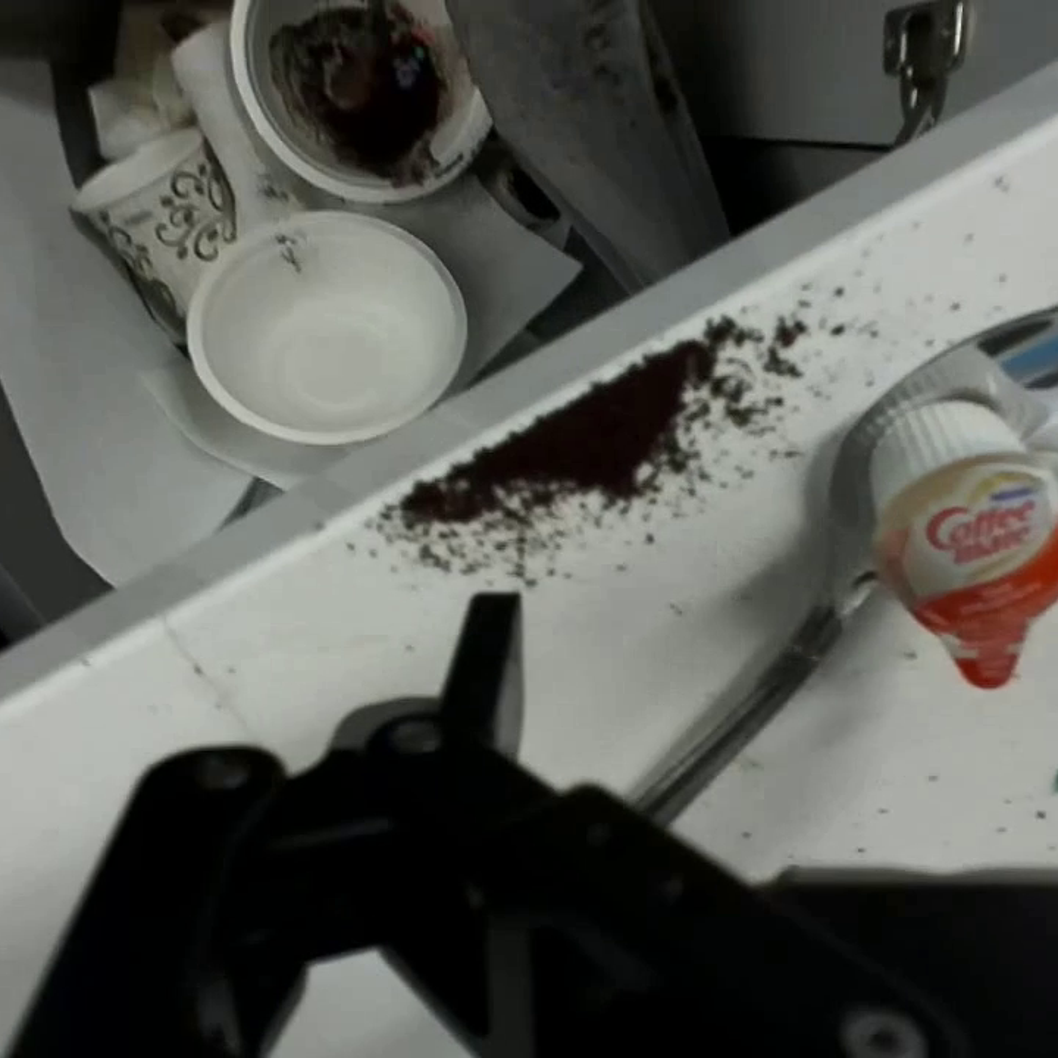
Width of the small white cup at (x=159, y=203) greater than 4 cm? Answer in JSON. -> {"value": true}
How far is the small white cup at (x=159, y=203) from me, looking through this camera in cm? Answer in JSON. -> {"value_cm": 63.2}
